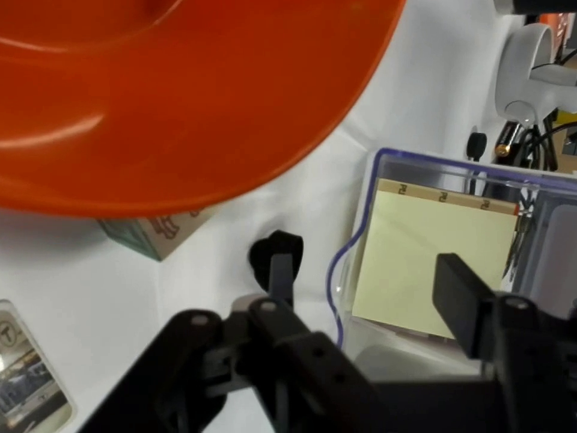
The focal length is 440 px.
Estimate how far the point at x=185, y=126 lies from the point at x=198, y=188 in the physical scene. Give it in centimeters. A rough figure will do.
3 cm
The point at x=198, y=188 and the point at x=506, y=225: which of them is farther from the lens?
the point at x=506, y=225
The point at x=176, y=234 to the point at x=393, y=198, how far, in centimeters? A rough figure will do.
15 cm
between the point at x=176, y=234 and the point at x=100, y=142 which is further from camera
the point at x=176, y=234
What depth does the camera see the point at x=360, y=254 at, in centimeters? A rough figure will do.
26 cm
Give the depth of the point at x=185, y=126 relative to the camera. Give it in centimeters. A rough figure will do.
12 cm
